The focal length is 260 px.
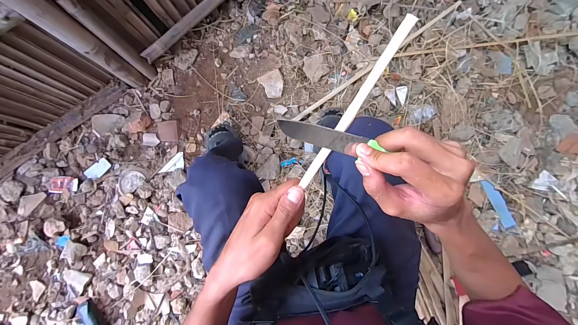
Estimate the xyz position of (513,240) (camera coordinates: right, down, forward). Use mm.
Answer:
(811, 283, 929)

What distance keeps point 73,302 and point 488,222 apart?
5.184ft

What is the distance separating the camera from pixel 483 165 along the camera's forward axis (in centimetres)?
96.6

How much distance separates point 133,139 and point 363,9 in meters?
1.083

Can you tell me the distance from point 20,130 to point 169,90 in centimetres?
59.6

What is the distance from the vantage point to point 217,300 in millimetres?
293

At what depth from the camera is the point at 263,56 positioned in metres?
1.074

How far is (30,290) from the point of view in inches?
40.87

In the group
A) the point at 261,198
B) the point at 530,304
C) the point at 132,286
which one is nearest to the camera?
the point at 261,198

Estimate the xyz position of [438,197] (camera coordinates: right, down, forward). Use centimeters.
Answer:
(12.8, 3.0, 21.9)

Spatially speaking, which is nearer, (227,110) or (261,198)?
(261,198)

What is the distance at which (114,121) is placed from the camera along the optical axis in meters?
1.086

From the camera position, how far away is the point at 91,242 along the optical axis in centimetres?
103.3

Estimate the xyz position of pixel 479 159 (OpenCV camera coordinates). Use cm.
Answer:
(71.4, -1.3, 96.5)

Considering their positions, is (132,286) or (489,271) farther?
(132,286)

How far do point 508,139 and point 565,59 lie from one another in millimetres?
440

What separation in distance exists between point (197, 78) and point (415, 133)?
1.062 metres

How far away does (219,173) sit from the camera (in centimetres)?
42.8

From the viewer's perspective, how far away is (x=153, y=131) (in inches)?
41.91

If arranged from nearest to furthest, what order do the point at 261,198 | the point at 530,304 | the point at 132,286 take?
the point at 261,198
the point at 530,304
the point at 132,286

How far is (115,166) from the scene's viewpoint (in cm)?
106.5

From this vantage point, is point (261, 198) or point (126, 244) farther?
point (126, 244)

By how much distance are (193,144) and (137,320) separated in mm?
696
